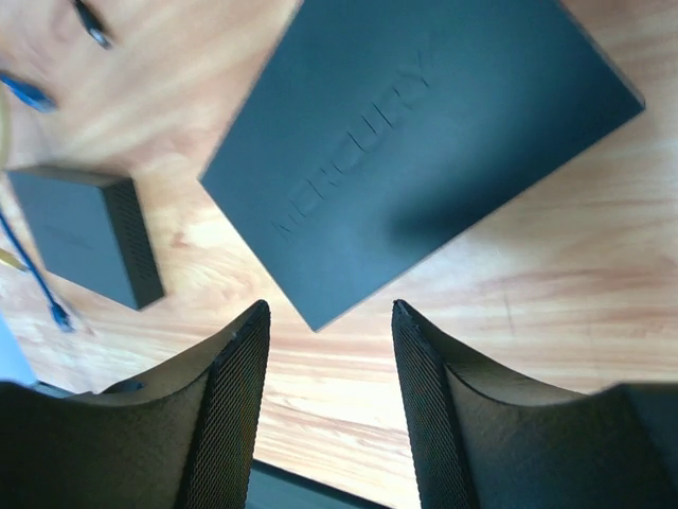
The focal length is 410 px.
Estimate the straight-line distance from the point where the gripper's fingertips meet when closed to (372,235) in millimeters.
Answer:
34

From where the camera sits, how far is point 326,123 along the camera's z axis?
15.5 centimetres

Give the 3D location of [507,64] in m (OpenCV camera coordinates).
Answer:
(0.049, -0.053, 0.114)

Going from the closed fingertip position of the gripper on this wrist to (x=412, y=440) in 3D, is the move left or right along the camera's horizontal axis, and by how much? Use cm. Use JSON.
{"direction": "right", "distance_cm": 2.3}

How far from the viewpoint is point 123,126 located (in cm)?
27.4

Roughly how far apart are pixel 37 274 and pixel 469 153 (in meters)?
0.54

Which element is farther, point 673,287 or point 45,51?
point 45,51

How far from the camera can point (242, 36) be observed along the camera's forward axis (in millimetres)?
191

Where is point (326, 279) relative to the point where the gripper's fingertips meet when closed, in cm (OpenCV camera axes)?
(-0.2, -0.8, 3.7)

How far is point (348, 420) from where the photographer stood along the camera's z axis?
26.0 cm

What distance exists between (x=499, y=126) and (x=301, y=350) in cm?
18.3

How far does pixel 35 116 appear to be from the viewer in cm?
34.0

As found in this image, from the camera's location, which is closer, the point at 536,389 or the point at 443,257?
the point at 536,389

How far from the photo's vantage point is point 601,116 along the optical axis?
0.348 feet

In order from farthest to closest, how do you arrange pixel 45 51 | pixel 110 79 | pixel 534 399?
pixel 45 51
pixel 110 79
pixel 534 399

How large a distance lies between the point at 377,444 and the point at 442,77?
0.704ft

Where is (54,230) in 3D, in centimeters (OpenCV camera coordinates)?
(-23.9, -1.9, 34.7)

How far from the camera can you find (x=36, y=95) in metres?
0.31

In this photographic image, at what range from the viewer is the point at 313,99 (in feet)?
0.51

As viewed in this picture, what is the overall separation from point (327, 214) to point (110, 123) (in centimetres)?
20.2

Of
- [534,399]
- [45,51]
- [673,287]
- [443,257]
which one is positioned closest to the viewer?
[534,399]

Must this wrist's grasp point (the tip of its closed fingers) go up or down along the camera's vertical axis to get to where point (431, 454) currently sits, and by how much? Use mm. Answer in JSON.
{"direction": "down", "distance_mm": 24}

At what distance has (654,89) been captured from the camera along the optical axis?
118 mm

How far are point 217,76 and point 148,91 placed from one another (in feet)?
0.21

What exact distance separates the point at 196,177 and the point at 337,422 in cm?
18.0

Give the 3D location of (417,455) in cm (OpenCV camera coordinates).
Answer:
(2.2, 5.3, 10.6)

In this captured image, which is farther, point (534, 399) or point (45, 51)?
point (45, 51)
